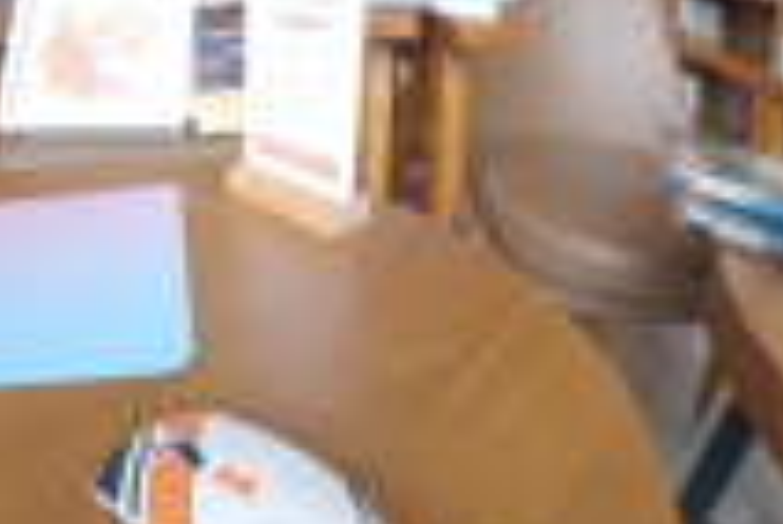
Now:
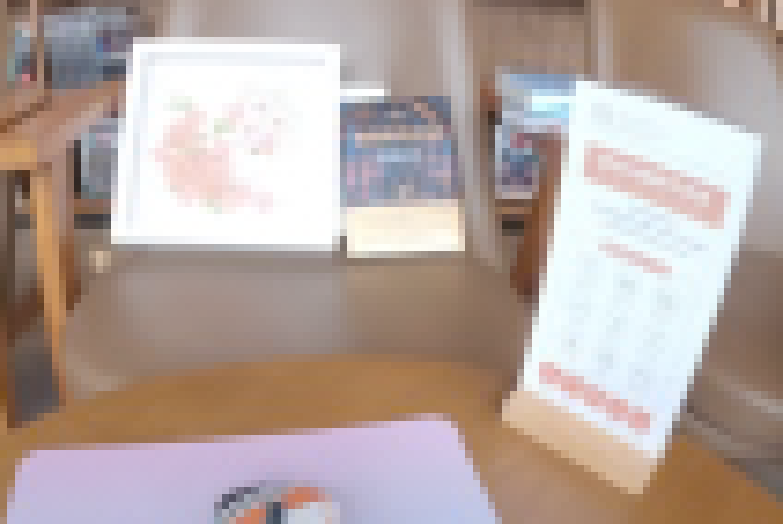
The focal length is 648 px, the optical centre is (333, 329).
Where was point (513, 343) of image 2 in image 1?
hidden
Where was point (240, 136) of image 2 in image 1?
[109, 38]
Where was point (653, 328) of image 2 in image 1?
[323, 77]
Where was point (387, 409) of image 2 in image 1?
[133, 184]
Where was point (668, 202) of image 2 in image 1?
out of view
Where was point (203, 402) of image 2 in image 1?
out of view
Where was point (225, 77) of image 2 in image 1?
out of view
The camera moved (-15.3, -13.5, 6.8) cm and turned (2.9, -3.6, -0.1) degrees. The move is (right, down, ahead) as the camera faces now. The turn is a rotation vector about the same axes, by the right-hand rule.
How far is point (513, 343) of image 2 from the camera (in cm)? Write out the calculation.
Match in image 1: hidden, so can't triangulate
Estimated depth ≈ 65.2 cm
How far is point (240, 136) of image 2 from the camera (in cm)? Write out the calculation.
Match in image 1: (109, 38)
Lens distortion: too large to triangulate
Estimated depth ≈ 81.9 cm
